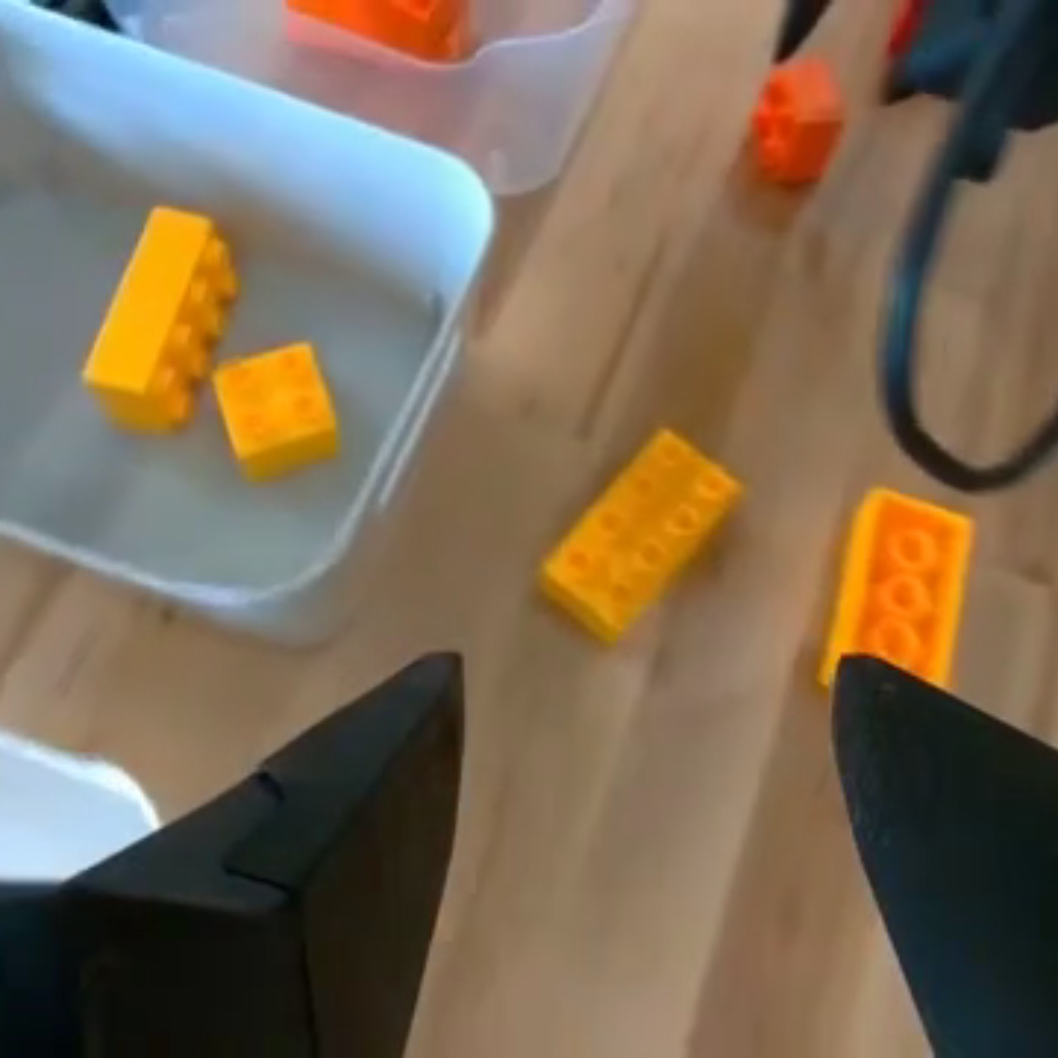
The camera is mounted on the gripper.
> Is the yellow block @ (639, 530) less than 0.7 inches in width? Yes or no?
no
> Should the orange block @ (897, 583) be slid right or left to be centred horizontally, assuming the camera doesn't move?
left
> Which direction, right or left, gets the orange block @ (897, 583) over to the yellow block @ (639, 530)?
left
